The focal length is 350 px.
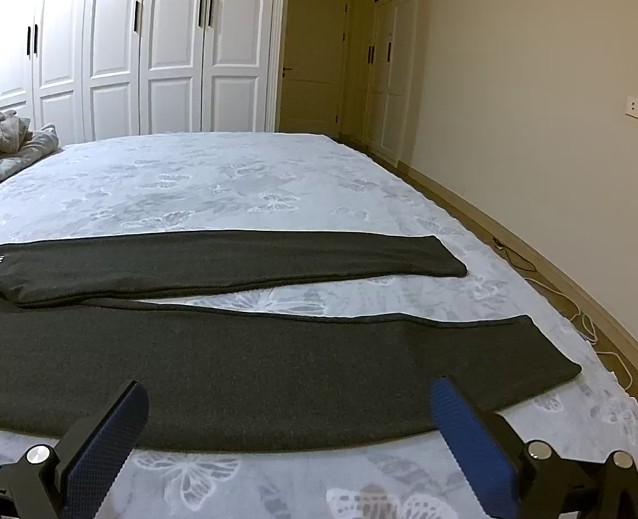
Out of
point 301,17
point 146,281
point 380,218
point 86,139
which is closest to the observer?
point 146,281

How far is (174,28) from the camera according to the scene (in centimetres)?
169.8

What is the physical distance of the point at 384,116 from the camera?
334.6cm

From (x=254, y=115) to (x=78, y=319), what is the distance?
6.803 feet

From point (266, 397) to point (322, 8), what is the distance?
14.945ft

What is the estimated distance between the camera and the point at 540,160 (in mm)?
1530

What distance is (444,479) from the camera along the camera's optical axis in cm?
20.1

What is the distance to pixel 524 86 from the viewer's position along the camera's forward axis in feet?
5.064

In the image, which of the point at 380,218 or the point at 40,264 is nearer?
the point at 40,264

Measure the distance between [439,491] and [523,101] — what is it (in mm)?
2061

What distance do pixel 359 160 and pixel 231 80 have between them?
134.9 cm

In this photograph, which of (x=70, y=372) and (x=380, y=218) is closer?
(x=70, y=372)

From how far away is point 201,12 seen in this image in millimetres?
1685

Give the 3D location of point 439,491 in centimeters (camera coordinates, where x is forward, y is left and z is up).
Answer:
(19.2, -8.9, -15.9)

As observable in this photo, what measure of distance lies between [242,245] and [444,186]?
2315 mm

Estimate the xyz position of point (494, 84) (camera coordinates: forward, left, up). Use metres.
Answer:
(1.780, -1.118, 1.104)

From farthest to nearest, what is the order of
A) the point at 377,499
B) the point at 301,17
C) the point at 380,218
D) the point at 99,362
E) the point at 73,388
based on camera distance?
the point at 301,17 > the point at 380,218 > the point at 99,362 > the point at 73,388 > the point at 377,499

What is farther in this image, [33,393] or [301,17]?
[301,17]

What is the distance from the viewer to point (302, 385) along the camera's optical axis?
0.892 ft

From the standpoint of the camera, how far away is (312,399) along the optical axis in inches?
10.24

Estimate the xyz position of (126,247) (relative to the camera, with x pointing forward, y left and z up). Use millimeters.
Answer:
(452, 280, 20)

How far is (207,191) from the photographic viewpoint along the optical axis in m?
0.710

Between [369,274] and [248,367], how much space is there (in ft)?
0.726
